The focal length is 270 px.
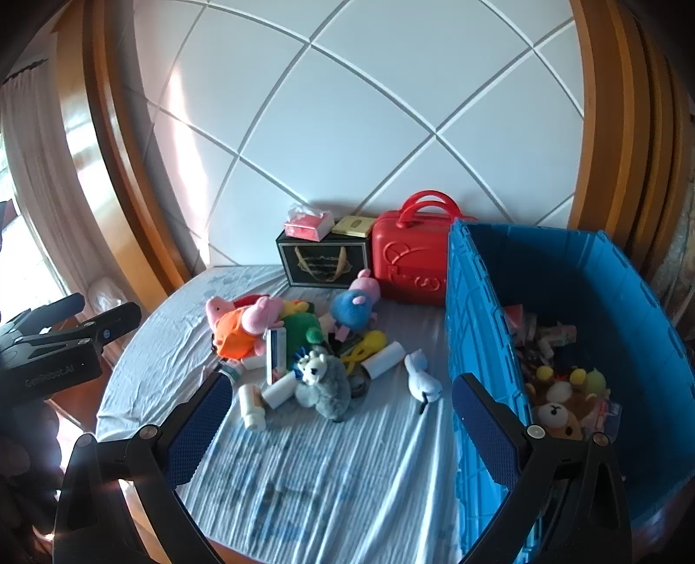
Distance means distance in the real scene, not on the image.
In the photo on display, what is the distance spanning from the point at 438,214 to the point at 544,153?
1.301 feet

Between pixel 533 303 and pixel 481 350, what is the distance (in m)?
0.399

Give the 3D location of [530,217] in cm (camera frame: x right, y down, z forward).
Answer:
(58.5, -24.8, 65.6)

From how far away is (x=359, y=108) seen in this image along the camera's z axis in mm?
579

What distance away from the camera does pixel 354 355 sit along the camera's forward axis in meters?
0.610

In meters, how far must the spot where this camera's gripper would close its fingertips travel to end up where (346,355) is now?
0.495

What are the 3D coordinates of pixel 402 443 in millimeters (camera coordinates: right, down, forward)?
(118, 289, 462)

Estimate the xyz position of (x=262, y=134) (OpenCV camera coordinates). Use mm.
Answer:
(-240, -490, 672)

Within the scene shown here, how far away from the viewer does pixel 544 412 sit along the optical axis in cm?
26.6

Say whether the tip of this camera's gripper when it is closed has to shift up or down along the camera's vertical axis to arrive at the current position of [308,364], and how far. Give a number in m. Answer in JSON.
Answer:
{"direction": "down", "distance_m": 0.097}

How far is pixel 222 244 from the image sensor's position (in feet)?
3.288

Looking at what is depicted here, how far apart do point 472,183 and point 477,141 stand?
0.127m

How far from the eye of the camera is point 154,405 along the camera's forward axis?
574 millimetres

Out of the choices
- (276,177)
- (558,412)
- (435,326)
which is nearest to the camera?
(558,412)

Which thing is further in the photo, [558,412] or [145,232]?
[145,232]

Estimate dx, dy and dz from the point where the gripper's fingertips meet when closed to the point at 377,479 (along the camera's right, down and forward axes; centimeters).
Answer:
(6.5, 30.5, 28.4)

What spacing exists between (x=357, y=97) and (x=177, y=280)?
103.2 cm

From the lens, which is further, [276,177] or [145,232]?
[145,232]

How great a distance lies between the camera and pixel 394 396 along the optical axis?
0.543m

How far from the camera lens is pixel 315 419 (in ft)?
1.738

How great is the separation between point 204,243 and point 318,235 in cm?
61.0

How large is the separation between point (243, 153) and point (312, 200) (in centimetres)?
28.0

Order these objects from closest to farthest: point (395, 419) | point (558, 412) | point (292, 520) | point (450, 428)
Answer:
point (558, 412) → point (292, 520) → point (450, 428) → point (395, 419)

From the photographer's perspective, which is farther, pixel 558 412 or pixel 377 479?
pixel 377 479

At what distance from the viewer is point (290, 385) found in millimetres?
562

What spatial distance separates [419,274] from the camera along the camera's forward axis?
0.654m

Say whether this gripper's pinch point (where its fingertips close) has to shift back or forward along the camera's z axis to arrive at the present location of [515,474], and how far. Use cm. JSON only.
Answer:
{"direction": "back", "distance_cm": 7.4}
